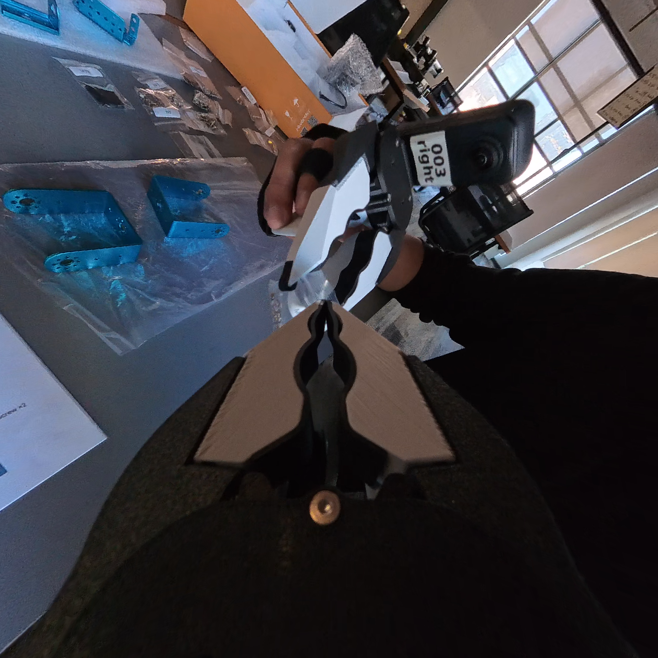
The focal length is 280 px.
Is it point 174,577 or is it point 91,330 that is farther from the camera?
point 91,330

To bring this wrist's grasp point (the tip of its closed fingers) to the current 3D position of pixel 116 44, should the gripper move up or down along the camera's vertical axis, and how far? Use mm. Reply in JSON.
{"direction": "up", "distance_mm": 337}

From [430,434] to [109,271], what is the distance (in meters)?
0.279

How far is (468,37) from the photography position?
4719 mm

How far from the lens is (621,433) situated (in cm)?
23.9

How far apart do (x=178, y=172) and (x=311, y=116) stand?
306 mm

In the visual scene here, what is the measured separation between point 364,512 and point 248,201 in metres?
0.415

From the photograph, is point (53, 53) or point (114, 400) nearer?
point (114, 400)

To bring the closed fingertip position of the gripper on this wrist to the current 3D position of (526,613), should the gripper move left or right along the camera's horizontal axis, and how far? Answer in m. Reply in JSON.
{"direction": "right", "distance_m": 0.028}

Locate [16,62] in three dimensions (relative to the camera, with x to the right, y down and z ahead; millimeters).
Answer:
(-289, -246, 255)

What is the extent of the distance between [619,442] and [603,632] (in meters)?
0.289

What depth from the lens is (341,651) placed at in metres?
0.037

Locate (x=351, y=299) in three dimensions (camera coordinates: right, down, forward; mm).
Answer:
(15, -19, 177)

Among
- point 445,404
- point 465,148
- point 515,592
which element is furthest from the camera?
point 465,148

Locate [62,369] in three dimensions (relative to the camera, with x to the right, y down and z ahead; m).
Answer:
(-0.183, 0.028, 0.190)

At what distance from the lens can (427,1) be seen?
469.2cm

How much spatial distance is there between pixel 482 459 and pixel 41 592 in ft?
0.771

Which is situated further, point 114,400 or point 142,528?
point 114,400

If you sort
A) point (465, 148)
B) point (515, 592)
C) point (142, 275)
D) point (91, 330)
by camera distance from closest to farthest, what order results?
point (515, 592) < point (465, 148) < point (91, 330) < point (142, 275)

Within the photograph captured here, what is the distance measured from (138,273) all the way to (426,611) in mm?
294

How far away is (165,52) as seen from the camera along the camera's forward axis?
0.396 metres

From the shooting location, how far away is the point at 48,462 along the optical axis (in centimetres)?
16.8

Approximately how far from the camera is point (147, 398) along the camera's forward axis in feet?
0.705

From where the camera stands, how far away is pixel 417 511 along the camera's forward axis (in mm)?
51

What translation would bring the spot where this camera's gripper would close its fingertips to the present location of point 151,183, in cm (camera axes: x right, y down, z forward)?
(-17.9, -13.2, 12.6)

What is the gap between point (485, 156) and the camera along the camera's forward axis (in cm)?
18.0

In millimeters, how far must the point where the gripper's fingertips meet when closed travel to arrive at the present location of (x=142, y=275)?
199
